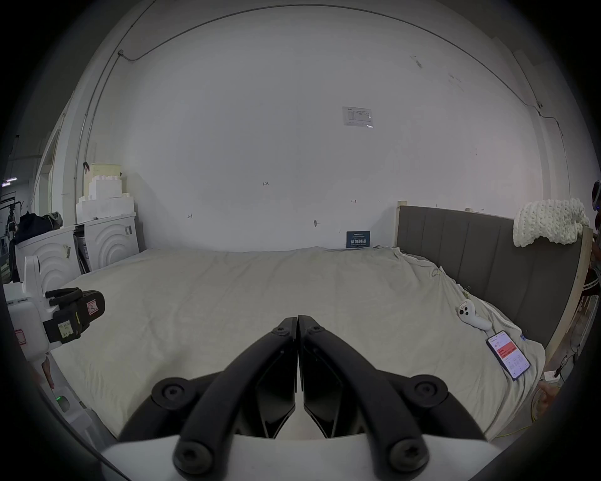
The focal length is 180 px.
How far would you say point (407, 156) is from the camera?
3.600 feet

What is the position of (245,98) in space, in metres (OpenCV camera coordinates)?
(-0.416, -1.069, 1.018)

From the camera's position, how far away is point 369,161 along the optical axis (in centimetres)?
112.2

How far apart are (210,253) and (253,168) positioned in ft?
2.177

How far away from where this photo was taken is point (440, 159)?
3.542 feet

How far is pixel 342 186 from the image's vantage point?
3.835 feet

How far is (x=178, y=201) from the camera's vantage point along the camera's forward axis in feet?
3.941

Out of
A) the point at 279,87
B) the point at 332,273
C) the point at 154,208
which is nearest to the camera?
the point at 332,273

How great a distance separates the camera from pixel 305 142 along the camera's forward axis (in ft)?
3.631

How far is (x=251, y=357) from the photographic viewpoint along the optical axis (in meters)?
0.062

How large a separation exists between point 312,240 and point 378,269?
0.565 meters

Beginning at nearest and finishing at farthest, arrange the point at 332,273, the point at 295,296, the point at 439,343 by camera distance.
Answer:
the point at 439,343 → the point at 295,296 → the point at 332,273

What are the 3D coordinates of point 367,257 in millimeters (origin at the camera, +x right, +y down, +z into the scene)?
(373, 93, 958)

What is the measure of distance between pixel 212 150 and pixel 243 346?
1300 millimetres

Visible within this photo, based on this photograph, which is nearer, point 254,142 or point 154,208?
point 254,142

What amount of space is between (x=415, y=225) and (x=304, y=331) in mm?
1036

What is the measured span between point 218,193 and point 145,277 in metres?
0.769

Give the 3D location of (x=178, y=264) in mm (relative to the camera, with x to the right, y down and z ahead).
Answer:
(-711, 136, 874)

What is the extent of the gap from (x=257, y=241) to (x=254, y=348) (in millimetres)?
1221

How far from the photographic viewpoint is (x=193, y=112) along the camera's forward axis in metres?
1.028

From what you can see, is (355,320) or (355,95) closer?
(355,320)

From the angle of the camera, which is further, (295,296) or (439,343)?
(295,296)

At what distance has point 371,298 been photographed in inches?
21.27
